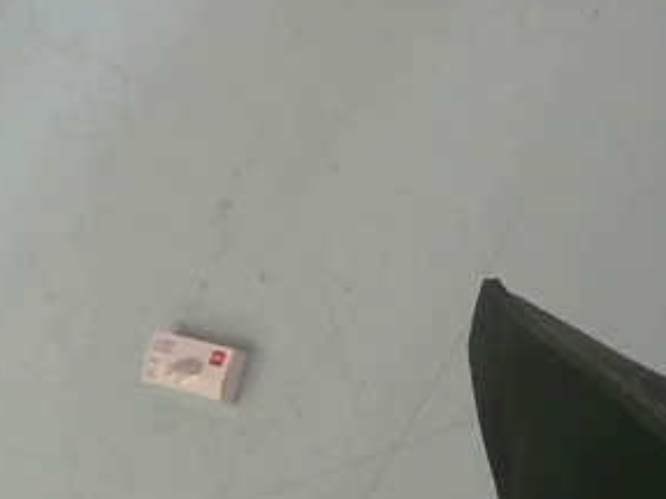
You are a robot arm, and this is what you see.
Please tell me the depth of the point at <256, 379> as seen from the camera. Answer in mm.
552mm
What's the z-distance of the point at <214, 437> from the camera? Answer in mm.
547mm
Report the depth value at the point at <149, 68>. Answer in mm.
672mm
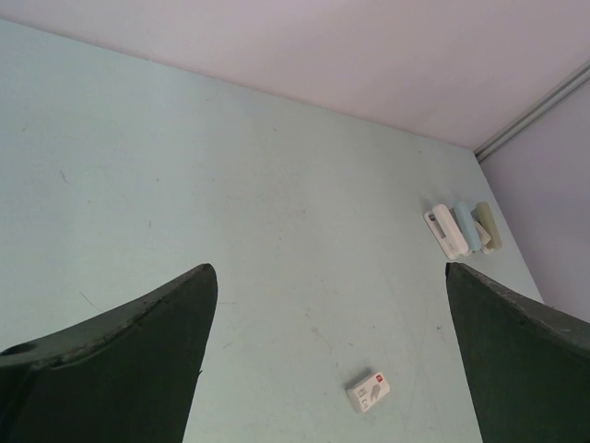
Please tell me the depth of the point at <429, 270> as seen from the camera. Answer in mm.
697mm
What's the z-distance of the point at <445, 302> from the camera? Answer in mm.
675mm
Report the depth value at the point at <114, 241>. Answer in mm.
470mm
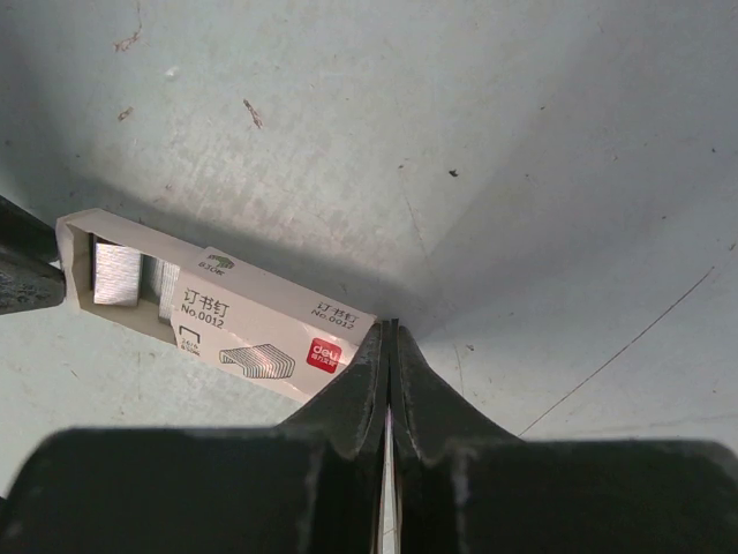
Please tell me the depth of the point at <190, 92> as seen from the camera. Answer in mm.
130mm
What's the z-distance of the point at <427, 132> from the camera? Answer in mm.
121mm
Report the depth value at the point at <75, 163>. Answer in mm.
149mm
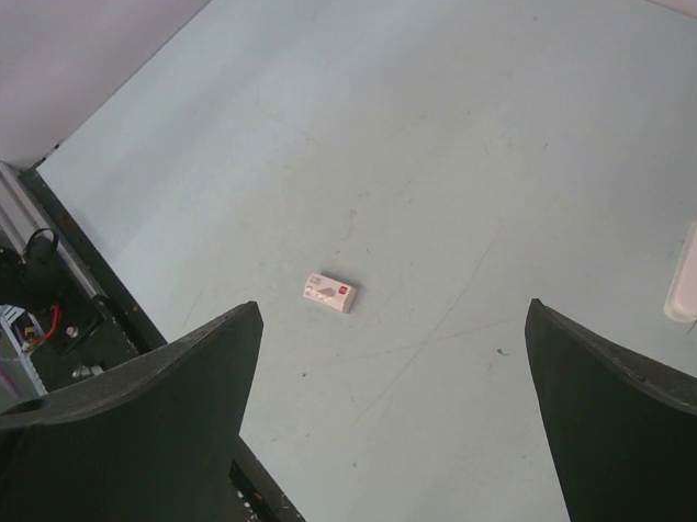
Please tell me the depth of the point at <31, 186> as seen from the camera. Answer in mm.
799mm
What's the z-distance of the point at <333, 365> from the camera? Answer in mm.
515mm
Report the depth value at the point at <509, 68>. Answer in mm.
573mm
